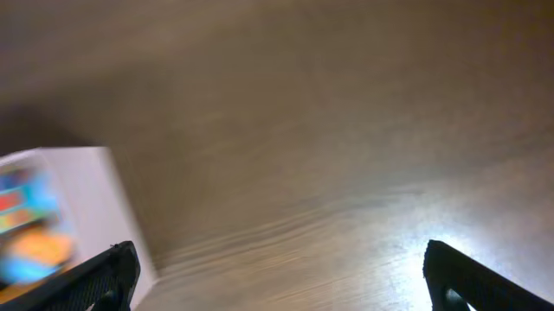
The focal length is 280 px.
At what distance from the camera does the spot at x=58, y=15 appear (cm)?
33.4 cm
Which lies at a shorter distance from the camera: the spot at x=409, y=21 or the spot at x=441, y=281?
The spot at x=441, y=281
What's the camera's distance to the spot at x=325, y=39 (cm)?
33.6 cm
I want to know how far the spot at x=197, y=12 is from the camera. In cm, please.
33.4 cm
Is the spot at x=383, y=260 less than 60 cm out from the lens? True or false?
True
